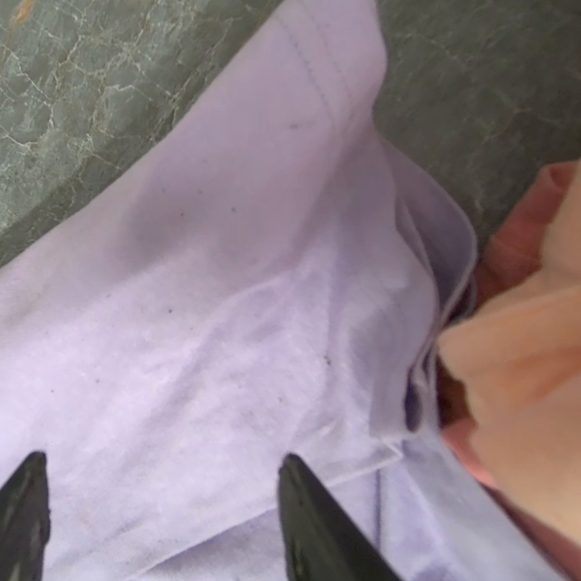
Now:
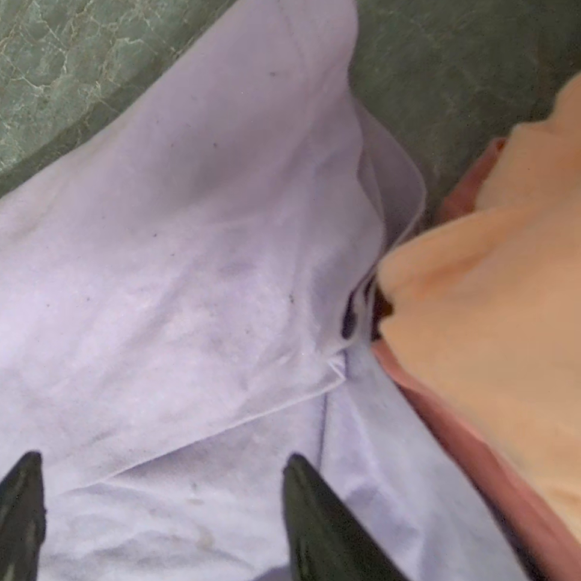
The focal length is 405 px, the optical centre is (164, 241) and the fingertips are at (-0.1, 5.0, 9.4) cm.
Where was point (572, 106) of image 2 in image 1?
out of view
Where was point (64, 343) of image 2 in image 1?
[75, 428]
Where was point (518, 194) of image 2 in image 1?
out of view
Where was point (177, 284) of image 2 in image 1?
[197, 356]
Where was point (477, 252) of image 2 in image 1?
out of view
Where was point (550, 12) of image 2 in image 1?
out of view
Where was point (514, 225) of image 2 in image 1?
out of view
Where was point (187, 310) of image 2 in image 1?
[212, 384]
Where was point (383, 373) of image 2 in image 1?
[460, 466]
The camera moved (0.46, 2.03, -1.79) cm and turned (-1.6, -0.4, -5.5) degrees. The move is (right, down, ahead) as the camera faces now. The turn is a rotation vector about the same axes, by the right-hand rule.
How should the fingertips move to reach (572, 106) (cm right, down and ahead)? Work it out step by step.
Same point in image 1: out of view, so can't triangulate
Depth ≈ 10.3 cm
Right of the camera ≈ 10.4 cm
Down from the camera ≈ -3.2 cm
From the fingertips = (right, down, depth) - fingertips = (10.4, -3.2, 10.3) - (-0.1, 5.0, 9.4) = (10.5, -8.2, 0.9) cm
Is that point where the fingertips would close? no
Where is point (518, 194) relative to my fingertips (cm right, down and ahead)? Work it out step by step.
Same point in image 1: out of view, so can't triangulate
Depth ≈ 10.5 cm
Right of the camera = (x - centre x) × depth / focal length = (518 - 164) × 10.5 / 405 = 9.2 cm
Down from the camera = (y - centre y) × depth / focal length = (194 - 241) × 10.5 / 405 = -1.2 cm
From the fingertips = (right, down, depth) - fingertips = (9.2, -1.2, 10.5) - (-0.1, 5.0, 9.4) = (9.3, -6.2, 1.1) cm
Is that point where the fingertips would close? no
